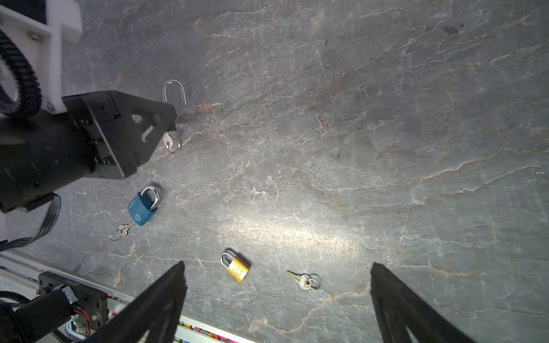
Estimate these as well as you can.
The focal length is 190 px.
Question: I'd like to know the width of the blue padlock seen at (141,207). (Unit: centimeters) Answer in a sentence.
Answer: A grasp on the blue padlock seen at (141,207) requires a jaw opening of about 3.6 centimeters.

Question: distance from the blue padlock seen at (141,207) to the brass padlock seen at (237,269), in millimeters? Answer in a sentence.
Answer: Measured point to point, the blue padlock seen at (141,207) and the brass padlock seen at (237,269) are 171 millimeters apart.

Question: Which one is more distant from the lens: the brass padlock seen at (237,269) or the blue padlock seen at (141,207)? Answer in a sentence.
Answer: When the brass padlock seen at (237,269) and the blue padlock seen at (141,207) are compared by camera distance, the farther is the blue padlock.

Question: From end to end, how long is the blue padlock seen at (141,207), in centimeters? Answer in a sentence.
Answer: Measured end to end, the blue padlock seen at (141,207) is approximately 6.3 centimeters.

